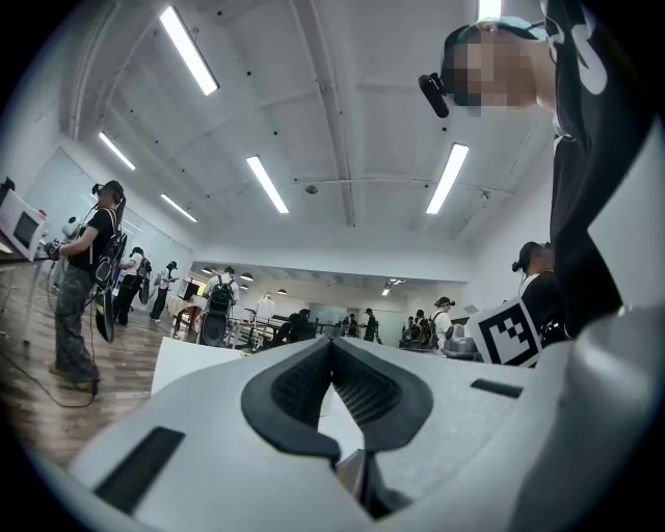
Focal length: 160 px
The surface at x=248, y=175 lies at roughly 2.99 m from the camera.
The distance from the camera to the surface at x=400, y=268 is 3.22 m.
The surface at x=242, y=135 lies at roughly 2.11 m from the camera.
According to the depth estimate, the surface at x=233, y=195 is 3.63 m from the camera.
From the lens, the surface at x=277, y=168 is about 2.80 m away.
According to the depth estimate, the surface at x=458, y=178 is 2.02 m from the camera.
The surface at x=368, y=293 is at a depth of 5.26 m.
